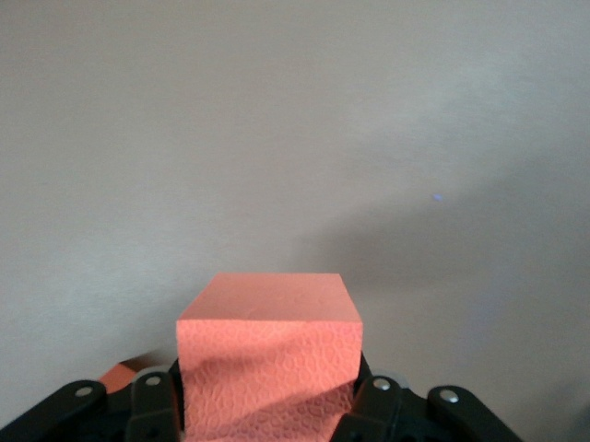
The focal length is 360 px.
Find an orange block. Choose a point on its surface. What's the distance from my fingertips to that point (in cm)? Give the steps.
Where the fingertips would meet: at (275, 359), depth ≈ 16.4 cm
Orange block: at (271, 341), depth ≈ 11.4 cm
Forward = object depth − fingertip depth = 11.4 − 16.4 = -5.0 cm
Right of the fingertips ≈ 0.2 cm
Down from the fingertips ≈ -2.5 cm
Total distance = √(forward² + right² + down²) = √((-5.0)² + 0.2² + (-2.5)²) = 5.6 cm
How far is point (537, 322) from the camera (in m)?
0.28
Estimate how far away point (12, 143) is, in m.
0.28
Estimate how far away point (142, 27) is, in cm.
27.7
